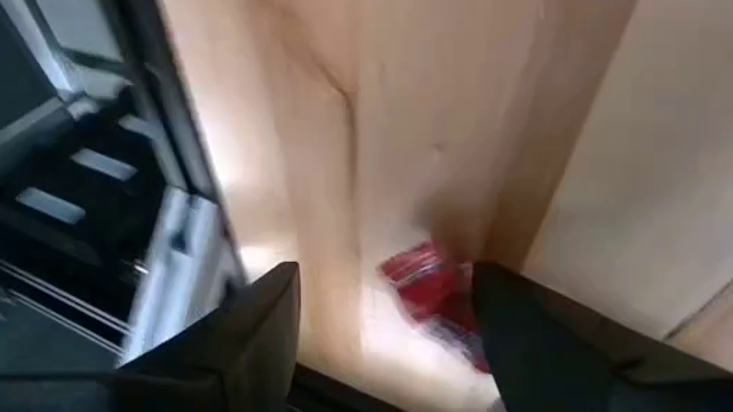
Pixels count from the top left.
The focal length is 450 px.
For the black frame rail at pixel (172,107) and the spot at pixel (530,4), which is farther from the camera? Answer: black frame rail at pixel (172,107)
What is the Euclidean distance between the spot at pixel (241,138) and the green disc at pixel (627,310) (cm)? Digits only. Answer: not in this picture
